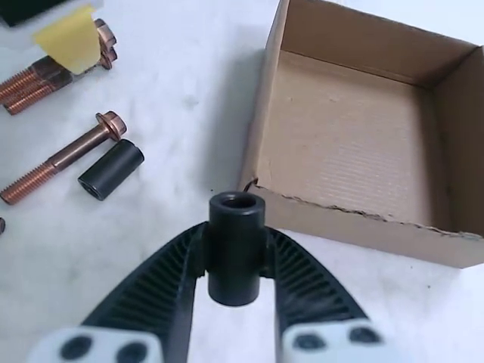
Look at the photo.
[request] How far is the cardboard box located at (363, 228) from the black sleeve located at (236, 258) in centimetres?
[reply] 9.4 centimeters
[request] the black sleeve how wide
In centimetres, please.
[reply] 2.4 centimeters
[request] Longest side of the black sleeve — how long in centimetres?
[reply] 4.3 centimeters
